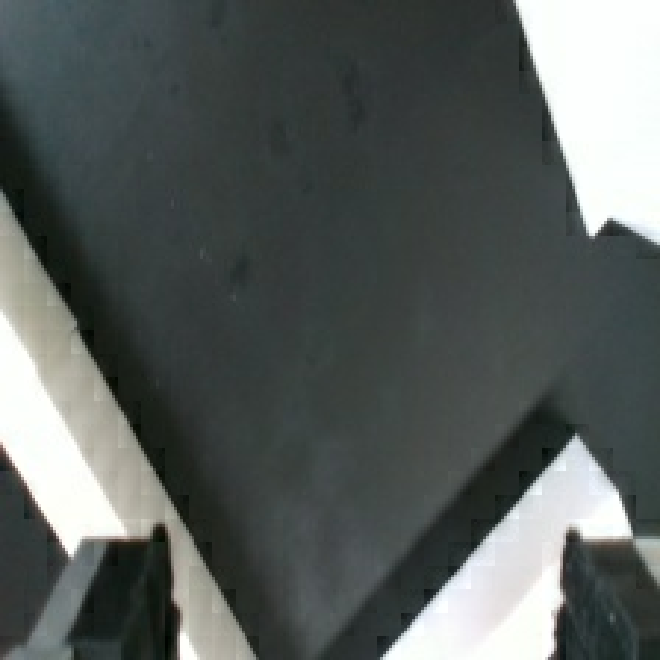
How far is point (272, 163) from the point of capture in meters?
0.182

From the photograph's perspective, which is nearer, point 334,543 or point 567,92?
point 567,92

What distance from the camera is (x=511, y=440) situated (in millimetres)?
206

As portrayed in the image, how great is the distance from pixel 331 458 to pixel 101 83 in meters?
0.123

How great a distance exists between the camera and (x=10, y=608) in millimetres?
207

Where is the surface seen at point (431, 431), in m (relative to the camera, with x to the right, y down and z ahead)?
(0.042, 0.026, 0.203)

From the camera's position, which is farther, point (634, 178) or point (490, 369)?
point (490, 369)

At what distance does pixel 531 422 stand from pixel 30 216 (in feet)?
0.692

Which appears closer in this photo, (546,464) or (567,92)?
(567,92)

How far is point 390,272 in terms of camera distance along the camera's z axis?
19.1cm

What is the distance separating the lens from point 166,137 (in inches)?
7.02

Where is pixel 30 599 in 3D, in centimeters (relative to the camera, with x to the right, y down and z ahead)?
(-13.5, 6.9, 20.7)

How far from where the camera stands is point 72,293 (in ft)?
0.611

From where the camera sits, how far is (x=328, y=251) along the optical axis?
0.188 m

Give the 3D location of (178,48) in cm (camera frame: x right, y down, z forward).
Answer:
(-5.8, -5.8, 17.3)

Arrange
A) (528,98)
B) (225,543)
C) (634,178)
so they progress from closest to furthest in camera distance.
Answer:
1. (634,178)
2. (528,98)
3. (225,543)

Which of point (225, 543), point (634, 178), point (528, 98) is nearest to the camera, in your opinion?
point (634, 178)

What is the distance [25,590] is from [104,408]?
7.0 centimetres

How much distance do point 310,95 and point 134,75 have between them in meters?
0.066

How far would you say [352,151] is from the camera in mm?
182

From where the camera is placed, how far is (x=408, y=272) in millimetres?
191

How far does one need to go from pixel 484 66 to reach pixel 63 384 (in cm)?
17.1

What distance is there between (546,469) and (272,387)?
123 mm
